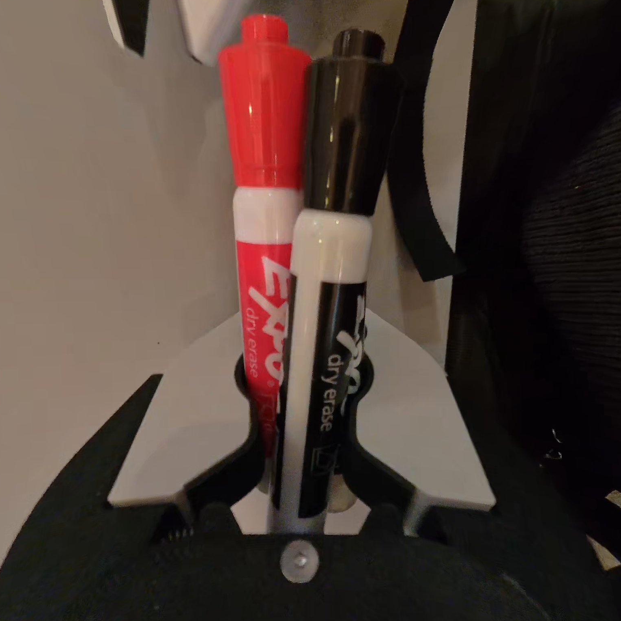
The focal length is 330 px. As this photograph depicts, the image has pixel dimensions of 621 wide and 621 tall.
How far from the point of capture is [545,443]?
0.285 m

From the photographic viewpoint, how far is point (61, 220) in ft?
0.536

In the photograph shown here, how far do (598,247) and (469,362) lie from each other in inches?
4.89

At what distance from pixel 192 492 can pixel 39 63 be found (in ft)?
0.664

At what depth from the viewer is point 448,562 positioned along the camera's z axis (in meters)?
0.047

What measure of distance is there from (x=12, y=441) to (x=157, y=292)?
11.1cm

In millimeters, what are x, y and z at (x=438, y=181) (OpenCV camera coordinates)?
(72, -71, 193)

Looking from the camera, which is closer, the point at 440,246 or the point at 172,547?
the point at 172,547

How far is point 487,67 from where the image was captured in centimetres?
26.6

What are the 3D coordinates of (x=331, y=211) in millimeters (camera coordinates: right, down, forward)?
(4, -18, 65)

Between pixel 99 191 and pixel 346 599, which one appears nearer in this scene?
pixel 346 599

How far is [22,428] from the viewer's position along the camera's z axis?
6.53 inches

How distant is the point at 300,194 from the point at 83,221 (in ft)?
0.471

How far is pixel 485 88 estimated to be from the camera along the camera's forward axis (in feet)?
0.874

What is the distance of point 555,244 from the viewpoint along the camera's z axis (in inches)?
8.82

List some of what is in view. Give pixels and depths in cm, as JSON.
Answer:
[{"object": "black marker", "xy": [342, 245], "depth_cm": 6.5}, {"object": "black strap", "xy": [418, 159], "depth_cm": 18.5}, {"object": "red marker", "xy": [266, 202], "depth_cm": 7.2}]

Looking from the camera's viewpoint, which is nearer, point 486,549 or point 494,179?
point 486,549

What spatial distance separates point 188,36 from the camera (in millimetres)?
96
